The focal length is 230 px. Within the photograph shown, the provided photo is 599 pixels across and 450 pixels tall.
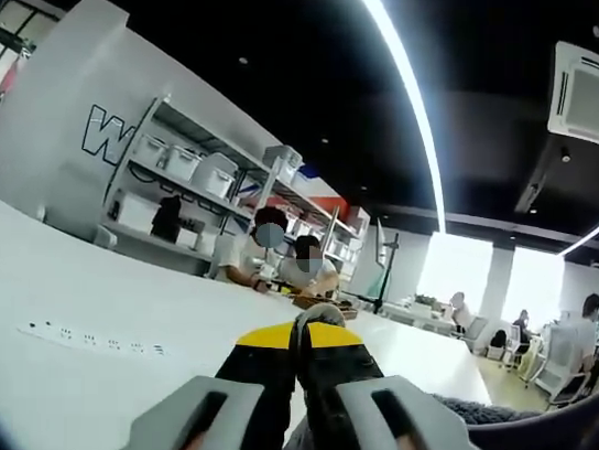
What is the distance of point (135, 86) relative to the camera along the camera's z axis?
1669 millimetres

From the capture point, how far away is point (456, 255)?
15.401 feet

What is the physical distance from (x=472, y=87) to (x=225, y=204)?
2741 mm

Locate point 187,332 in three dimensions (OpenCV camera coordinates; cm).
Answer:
(-23.7, 23.0, 41.7)

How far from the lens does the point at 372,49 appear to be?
1.599m

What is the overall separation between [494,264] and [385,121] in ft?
14.812

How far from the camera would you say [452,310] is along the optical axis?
9.640 ft

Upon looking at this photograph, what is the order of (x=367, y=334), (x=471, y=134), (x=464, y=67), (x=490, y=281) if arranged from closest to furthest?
(x=367, y=334), (x=464, y=67), (x=471, y=134), (x=490, y=281)

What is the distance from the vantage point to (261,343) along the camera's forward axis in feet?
0.275

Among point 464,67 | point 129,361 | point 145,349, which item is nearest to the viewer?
point 129,361

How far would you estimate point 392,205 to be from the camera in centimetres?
475.0

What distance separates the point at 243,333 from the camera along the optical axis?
55.2 cm

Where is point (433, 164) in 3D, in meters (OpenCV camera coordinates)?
(1.650, -0.727, 2.459)

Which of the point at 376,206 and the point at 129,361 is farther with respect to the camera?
the point at 376,206

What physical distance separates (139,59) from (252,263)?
2478 mm

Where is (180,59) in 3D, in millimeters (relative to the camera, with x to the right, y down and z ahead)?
(-1414, -1951, 1962)

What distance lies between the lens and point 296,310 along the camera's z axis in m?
1.055

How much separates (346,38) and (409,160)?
2.097 metres

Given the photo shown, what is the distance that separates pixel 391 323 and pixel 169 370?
1515mm

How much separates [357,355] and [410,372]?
699 mm

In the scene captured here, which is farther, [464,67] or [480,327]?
[480,327]

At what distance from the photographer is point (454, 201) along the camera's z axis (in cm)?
375.6

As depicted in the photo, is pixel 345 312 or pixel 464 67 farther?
pixel 464 67
